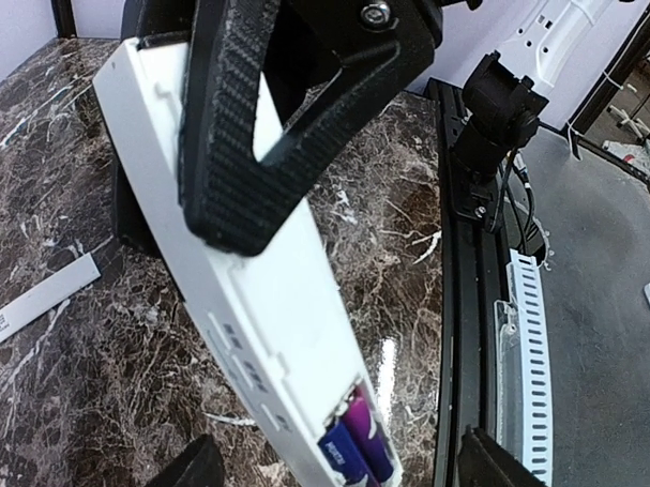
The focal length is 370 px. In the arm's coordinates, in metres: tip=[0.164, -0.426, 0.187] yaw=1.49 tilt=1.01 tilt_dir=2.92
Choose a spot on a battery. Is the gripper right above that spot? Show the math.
Battery: at (344, 455)
Spot straight below the gripper: (342, 452)
Error right in the picture ≈ 0.000 m
Error up in the picture ≈ -0.001 m
Picture right, in the arm's axes = (cos(yaw), sin(yaw)) = (cos(1.49), sin(1.49)) = (0.081, 0.997)
Picture up, in the arm's axes = (-sin(yaw), cos(yaw)) = (-0.997, 0.081)
Move = error right × picture right + error up × picture up = 0.000 × (0.081, 0.997) + (-0.001) × (-0.997, 0.081) = (0.001, 0.000) m
Goal = tip + move = (0.164, -0.426) + (0.001, 0.000) = (0.165, -0.426) m
Length of the move = √(0.001² + 0.000²) = 0.001 m
Lined up (within 0.02 m)? 0.001 < 0.02, so yes
